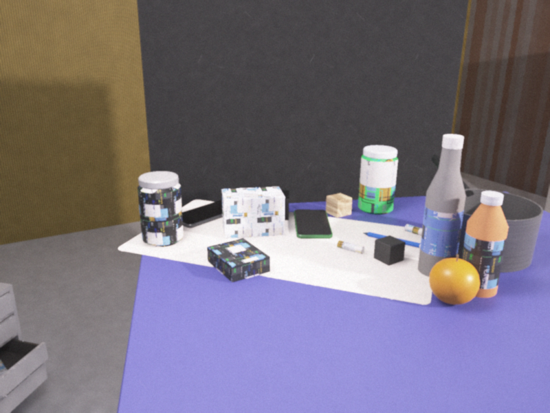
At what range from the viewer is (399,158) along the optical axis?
1522 millimetres

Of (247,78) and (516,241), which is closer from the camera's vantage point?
(516,241)

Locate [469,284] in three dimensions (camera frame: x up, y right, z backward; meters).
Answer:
(-0.111, 0.277, -0.703)

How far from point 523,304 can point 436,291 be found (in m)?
0.138

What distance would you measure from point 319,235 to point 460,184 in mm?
293

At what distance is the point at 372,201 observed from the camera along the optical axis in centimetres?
108.2

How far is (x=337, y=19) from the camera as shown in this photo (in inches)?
53.11

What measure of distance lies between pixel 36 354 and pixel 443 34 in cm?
166.8

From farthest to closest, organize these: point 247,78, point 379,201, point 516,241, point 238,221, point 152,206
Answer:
point 247,78, point 379,201, point 238,221, point 152,206, point 516,241

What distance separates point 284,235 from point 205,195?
524mm

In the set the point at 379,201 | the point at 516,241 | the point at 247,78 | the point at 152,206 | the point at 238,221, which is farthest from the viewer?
the point at 247,78

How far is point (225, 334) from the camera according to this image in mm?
662

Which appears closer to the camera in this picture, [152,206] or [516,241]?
[516,241]

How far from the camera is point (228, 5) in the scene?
4.221 feet

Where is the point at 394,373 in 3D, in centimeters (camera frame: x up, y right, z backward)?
(-19.9, 14.3, -58.9)

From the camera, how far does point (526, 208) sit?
90.8 cm

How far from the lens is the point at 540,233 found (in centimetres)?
100.0

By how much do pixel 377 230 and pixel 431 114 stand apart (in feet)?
2.099

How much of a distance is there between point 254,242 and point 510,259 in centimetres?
44.9

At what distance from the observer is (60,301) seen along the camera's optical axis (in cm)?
249.7

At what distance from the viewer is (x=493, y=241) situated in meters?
0.726

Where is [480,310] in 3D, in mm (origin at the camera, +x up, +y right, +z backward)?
(-152, 301, -723)
